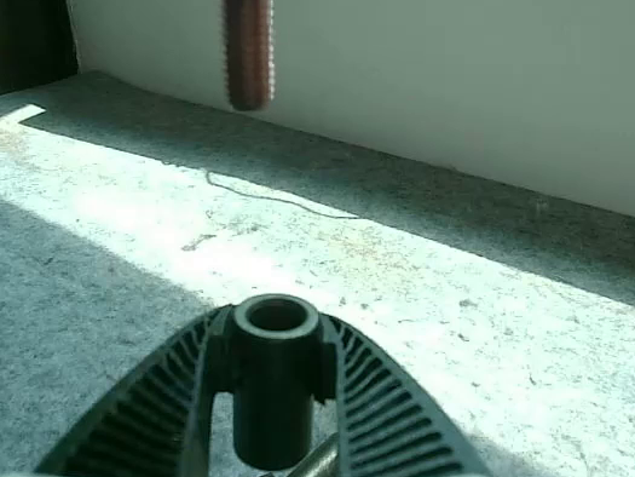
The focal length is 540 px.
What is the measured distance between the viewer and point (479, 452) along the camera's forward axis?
251 millimetres

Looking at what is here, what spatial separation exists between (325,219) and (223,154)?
0.495 ft

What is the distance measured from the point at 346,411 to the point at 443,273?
280mm

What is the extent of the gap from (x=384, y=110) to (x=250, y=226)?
7.34 inches

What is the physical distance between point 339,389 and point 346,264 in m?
0.268

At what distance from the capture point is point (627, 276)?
0.365 m

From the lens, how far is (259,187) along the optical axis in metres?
0.459

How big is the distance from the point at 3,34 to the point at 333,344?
716 millimetres

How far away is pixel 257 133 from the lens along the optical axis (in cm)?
55.5

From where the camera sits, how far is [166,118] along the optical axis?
1.928 feet

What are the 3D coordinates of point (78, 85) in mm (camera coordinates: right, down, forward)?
(-302, -193, 676)

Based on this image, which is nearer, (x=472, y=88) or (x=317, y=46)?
(x=472, y=88)

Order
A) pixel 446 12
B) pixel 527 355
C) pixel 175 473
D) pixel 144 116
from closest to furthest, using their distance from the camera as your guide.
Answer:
pixel 175 473, pixel 527 355, pixel 446 12, pixel 144 116

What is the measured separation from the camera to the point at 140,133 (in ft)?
1.805

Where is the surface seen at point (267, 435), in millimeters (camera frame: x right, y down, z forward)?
(-11, 43, 121)

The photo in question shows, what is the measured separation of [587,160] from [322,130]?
0.244 m

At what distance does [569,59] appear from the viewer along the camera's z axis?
0.405m

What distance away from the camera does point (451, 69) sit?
0.454 metres

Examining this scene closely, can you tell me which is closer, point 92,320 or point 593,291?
point 92,320

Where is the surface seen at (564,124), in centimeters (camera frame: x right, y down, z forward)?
(19.1, -8.9, 42.7)

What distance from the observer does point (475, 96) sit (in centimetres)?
45.4

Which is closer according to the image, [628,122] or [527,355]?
[527,355]

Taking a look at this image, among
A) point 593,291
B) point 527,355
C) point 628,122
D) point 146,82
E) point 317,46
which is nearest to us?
point 527,355
